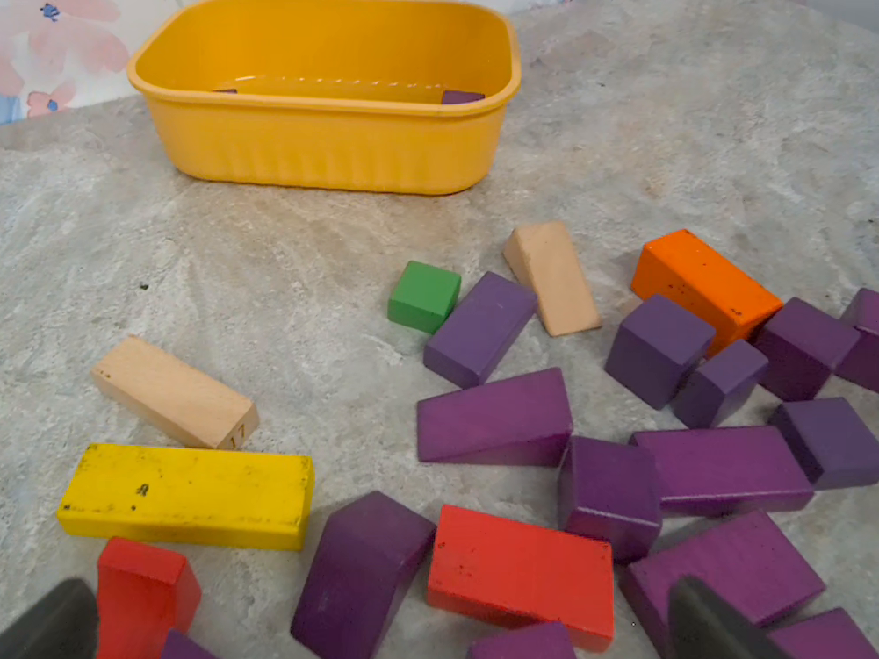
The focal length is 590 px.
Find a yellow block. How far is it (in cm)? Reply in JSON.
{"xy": [234, 499], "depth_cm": 21.8}
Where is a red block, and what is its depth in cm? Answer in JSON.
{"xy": [147, 583], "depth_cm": 18.6}
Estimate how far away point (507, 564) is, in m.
0.201
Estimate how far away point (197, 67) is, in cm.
44.3
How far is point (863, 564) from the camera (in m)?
0.214
